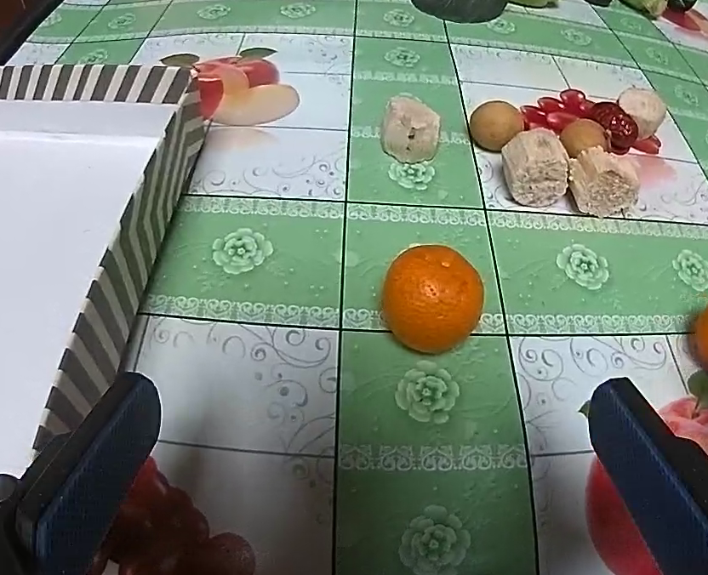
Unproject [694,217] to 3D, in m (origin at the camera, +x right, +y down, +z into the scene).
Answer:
(0.168, -0.031, 0.218)

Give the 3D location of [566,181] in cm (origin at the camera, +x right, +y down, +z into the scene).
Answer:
(9.0, -4.4, 20.6)

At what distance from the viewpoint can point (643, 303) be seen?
18.9 cm

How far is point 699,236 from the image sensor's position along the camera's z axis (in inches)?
8.30

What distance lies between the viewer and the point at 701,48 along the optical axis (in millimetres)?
336

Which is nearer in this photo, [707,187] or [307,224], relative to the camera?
[307,224]

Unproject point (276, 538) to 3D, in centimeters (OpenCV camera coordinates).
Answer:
(-2.2, 7.2, 13.7)

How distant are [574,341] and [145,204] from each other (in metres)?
0.156

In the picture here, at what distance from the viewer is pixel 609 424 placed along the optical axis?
99mm

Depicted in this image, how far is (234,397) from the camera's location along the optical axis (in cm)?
16.1

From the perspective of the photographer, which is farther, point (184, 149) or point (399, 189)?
point (399, 189)

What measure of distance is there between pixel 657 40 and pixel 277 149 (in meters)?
0.319

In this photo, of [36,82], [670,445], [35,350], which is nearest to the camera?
[670,445]

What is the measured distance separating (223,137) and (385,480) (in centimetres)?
17.0

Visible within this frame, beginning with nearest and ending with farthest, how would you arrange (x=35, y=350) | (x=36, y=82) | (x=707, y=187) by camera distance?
1. (x=35, y=350)
2. (x=36, y=82)
3. (x=707, y=187)

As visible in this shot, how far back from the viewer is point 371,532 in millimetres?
139

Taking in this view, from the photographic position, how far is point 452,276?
0.156 meters

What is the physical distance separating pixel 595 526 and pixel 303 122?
21.1 cm

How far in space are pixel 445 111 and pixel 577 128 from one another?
0.224 ft

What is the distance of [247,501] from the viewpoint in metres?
0.142

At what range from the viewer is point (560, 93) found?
0.269m

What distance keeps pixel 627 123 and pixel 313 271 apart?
7.05 inches

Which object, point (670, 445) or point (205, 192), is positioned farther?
point (205, 192)
